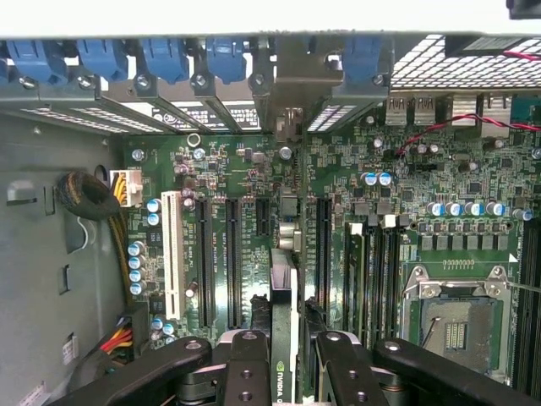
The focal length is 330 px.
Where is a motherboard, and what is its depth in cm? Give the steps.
Position in the image: (404, 243)
Edges: (130, 212), (522, 253)
Size in pixels = sqrt((522 - 130)**2 + (253 - 212)**2) = 394 px
Physical size ~ 27.3 cm
Depth = focal length * physical size / size in pixels = 330 * 27.3 / 394 = 22.9 cm
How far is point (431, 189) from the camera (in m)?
0.225
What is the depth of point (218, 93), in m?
0.121
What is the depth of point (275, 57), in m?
0.113
